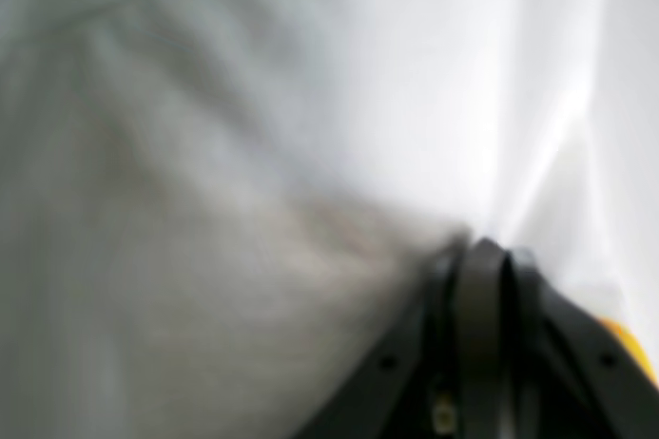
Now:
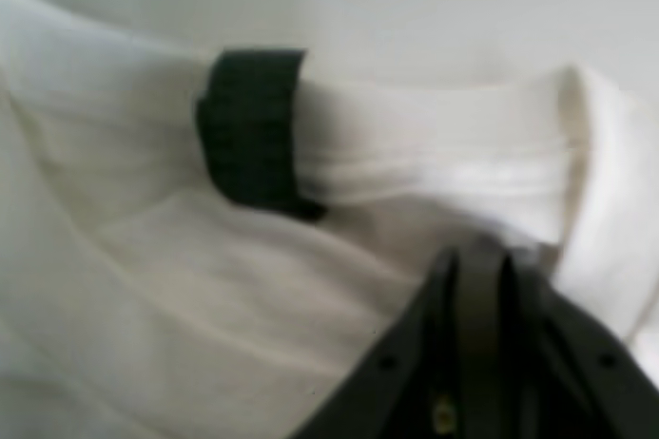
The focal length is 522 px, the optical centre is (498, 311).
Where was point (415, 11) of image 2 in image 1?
out of view
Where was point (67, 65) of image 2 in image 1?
out of view
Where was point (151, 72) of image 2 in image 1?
out of view
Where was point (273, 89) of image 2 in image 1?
out of view
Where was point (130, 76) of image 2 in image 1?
out of view
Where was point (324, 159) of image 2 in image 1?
out of view
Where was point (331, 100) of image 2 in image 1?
out of view
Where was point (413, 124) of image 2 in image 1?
out of view
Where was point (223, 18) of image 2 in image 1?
out of view
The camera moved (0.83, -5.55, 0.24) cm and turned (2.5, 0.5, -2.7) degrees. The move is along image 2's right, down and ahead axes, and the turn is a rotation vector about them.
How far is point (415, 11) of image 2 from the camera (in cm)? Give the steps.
In image 1: out of view, so can't triangulate
Depth: about 16.0 cm
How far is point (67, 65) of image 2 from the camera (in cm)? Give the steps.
In image 1: out of view, so can't triangulate
Depth: about 13.3 cm
